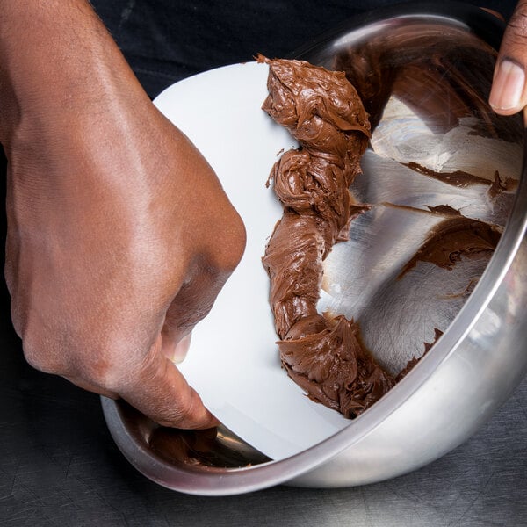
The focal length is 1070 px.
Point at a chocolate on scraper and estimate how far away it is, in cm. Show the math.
Position in the image: (316, 233)
Edges: (303, 61), (329, 407)
Apparent span = √((329 − 303)² + (407 − 61)²) = 347 px
Actual span ≈ 13.5 cm
Distance from the camera = focal length × actual span ÷ apparent span = 1070 × 13.5 ÷ 347 = 41.6 cm
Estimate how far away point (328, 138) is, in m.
0.418
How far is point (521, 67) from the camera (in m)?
0.318
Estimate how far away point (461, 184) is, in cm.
39.9
